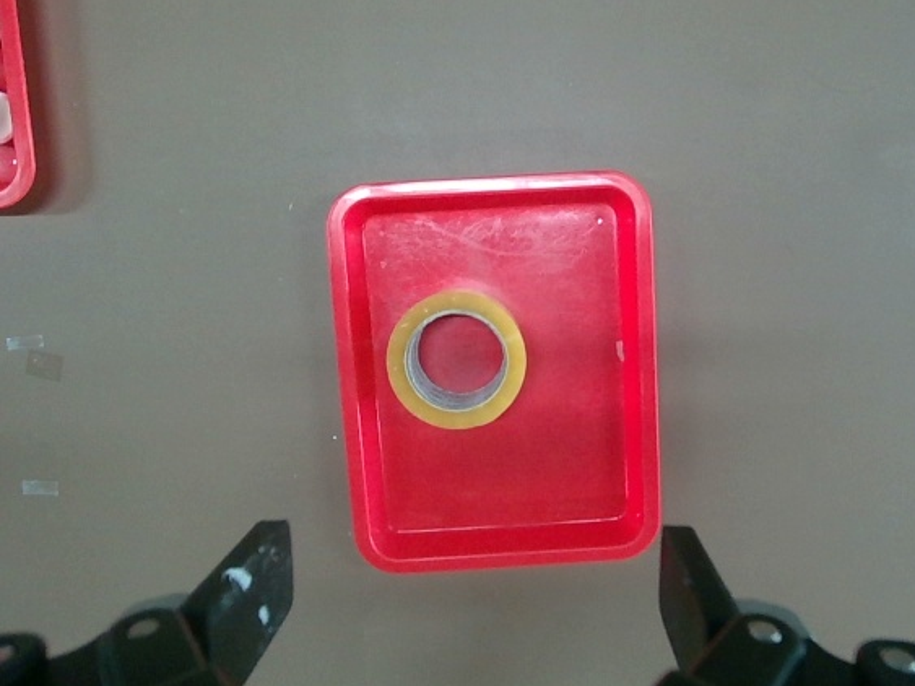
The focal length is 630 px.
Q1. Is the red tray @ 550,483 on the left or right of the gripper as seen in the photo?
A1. right

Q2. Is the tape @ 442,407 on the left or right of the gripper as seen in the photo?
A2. left

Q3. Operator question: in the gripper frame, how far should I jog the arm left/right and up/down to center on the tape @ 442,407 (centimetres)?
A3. left 5.1 centimetres and down 5.6 centimetres

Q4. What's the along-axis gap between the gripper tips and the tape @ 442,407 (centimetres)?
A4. around 33.6 centimetres

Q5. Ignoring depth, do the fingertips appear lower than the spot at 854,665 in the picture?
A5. no

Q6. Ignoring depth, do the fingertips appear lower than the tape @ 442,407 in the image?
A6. yes

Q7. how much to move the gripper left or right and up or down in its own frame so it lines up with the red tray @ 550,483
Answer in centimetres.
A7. right 3.8 centimetres and down 14.2 centimetres

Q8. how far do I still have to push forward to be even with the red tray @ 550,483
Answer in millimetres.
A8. around 389 millimetres

